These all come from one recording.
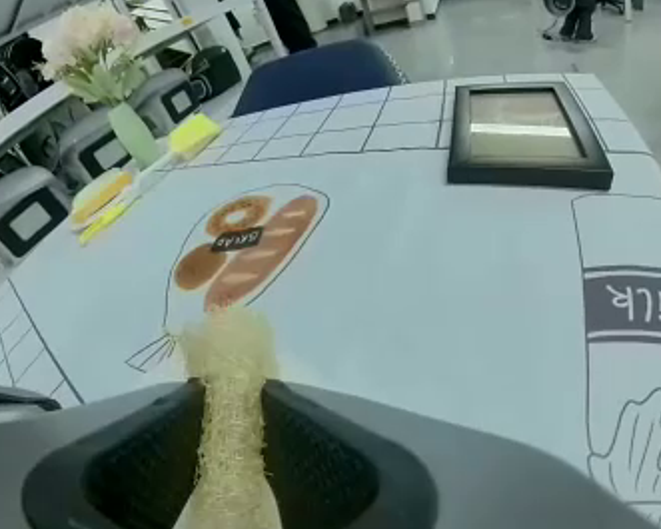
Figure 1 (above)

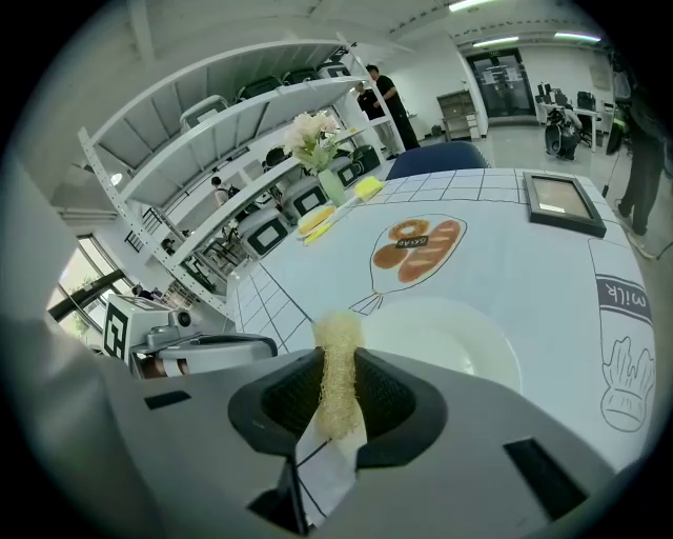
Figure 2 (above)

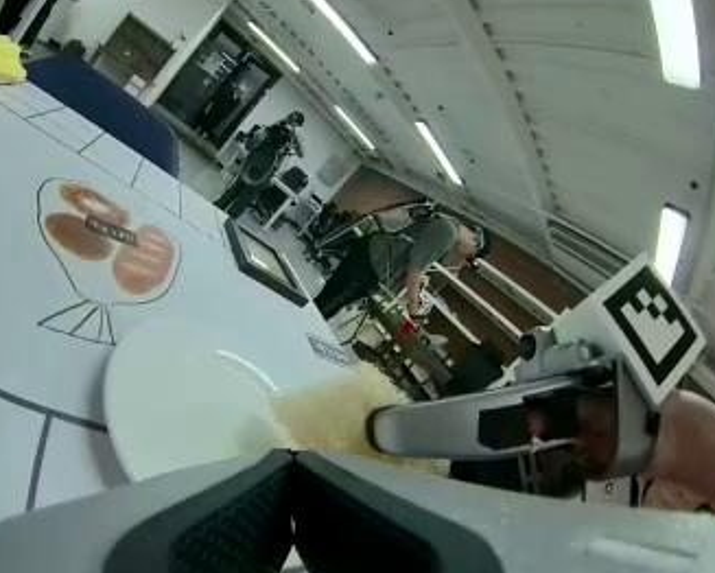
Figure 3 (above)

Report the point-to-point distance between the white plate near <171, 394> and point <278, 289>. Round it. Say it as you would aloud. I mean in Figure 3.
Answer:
Twenty-eight centimetres
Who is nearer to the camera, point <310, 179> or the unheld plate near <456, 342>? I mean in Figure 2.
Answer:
The unheld plate near <456, 342>
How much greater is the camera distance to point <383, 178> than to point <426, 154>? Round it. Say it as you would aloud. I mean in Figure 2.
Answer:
Seventy-six centimetres
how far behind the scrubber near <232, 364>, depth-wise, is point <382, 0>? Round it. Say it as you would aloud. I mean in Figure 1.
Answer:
Three hundred thirty-eight centimetres
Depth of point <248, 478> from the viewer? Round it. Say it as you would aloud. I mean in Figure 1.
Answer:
Ten centimetres
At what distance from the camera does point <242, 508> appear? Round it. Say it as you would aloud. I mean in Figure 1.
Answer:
Nine centimetres
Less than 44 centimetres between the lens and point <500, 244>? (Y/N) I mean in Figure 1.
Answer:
Y
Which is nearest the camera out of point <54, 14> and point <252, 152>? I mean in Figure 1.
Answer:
Point <252, 152>
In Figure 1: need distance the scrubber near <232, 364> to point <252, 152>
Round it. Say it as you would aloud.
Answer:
Thirty-one centimetres
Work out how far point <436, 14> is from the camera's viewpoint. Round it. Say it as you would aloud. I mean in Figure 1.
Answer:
Three hundred seventy-two centimetres
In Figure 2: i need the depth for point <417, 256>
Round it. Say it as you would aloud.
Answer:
Twenty centimetres
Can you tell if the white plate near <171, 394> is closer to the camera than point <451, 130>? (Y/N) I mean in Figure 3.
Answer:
Y
